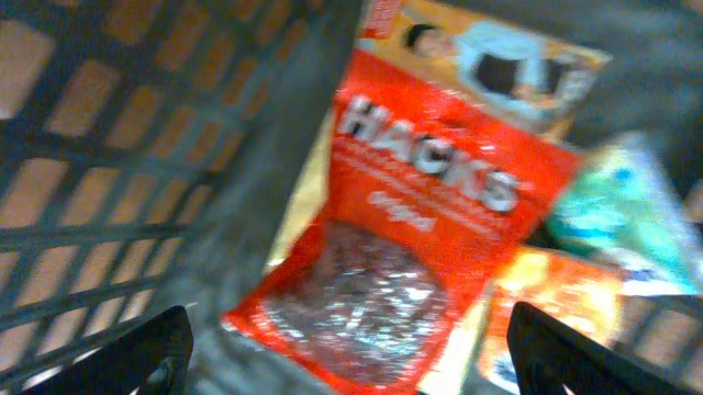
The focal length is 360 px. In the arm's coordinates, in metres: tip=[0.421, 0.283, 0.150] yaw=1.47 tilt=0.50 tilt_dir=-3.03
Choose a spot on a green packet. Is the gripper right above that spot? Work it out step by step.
Green packet: pixel (618, 223)
Going straight down, the gripper lands at: (367, 274)
Error right in the picture ≈ 0.121 m
Error up in the picture ≈ 0.026 m
Picture right, in the arm's axes = (cos(yaw), sin(yaw)) = (cos(1.47), sin(1.47)) = (0.101, 0.995)
Picture up, in the arm's axes = (-sin(yaw), cos(yaw)) = (-0.995, 0.101)
Move = error right × picture right + error up × picture up = 0.121 × (0.101, 0.995) + 0.026 × (-0.995, 0.101) = (-0.014, 0.123) m
Goal = tip + move = (0.421, 0.283) + (-0.014, 0.123) = (0.407, 0.406) m
Distance to move = √((-0.014)² + 0.123²) = 0.124 m
Lined up (within 0.02 m)? 0.124 ≥ 0.02, so no
